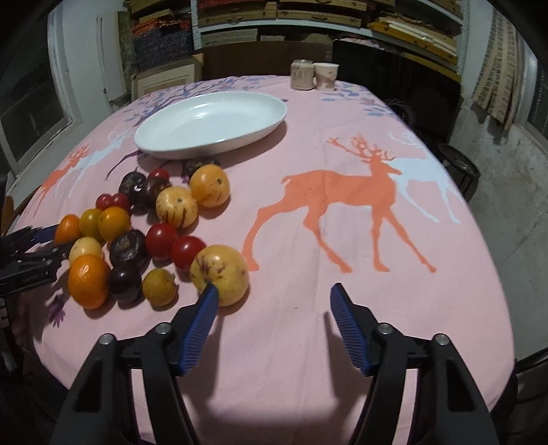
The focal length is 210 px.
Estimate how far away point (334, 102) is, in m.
0.42
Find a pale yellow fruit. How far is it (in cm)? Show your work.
Position in the image: (219, 265)
Opposite edges: (195, 257), (246, 289)
Size in pixels = sqrt((246 - 195)^2 + (289 - 257)^2) = 60 px
Physical size: about 3.9 cm
Depth = focal length * physical size / size in pixels = 210 * 3.9 / 60 = 13.7 cm
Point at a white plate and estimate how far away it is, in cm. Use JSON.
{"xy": [210, 124], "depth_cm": 32.4}
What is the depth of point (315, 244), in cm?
17.7
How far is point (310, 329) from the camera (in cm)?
13.2
